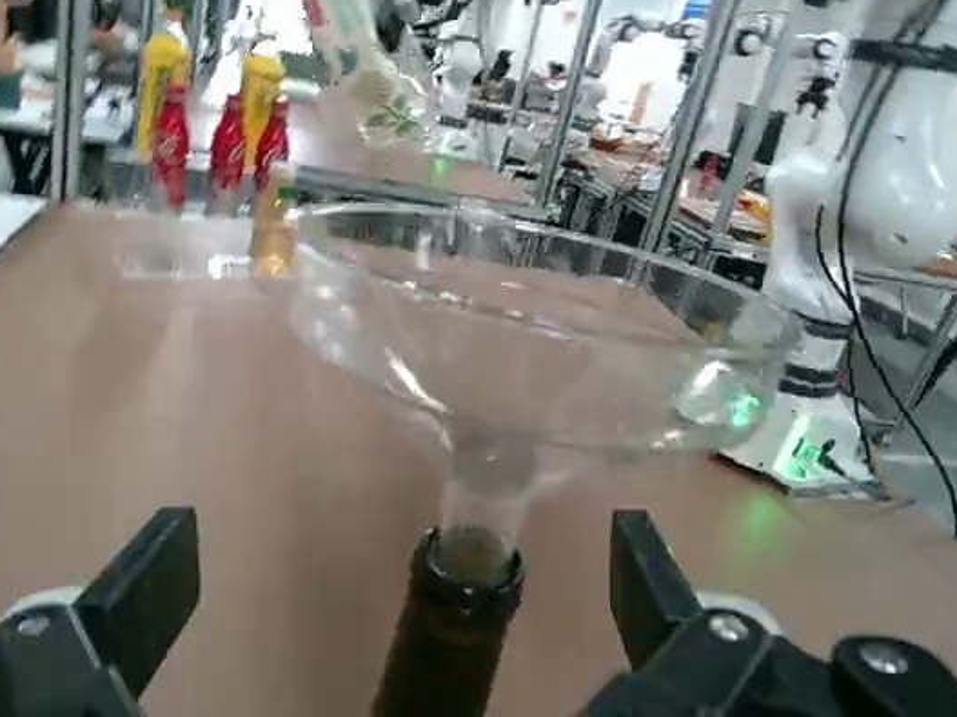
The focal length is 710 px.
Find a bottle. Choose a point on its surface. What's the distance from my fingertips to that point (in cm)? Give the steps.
Where the fingertips would meet: at (408, 520), depth ~ 15.6 cm
Bottle: at (227, 149), depth ~ 110.4 cm
Forward = object depth - fingertip depth = 110.4 - 15.6 = 94.8 cm
Right of the fingertips ~ -33.4 cm
Down from the fingertips ~ -27.3 cm
Total distance = sqrt(forward**2 + right**2 + down**2) = sqrt(94.8**2 + (-33.4)**2 + (-27.3)**2) = 104.2 cm
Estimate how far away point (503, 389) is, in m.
0.15
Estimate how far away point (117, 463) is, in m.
0.64
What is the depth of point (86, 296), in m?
0.94
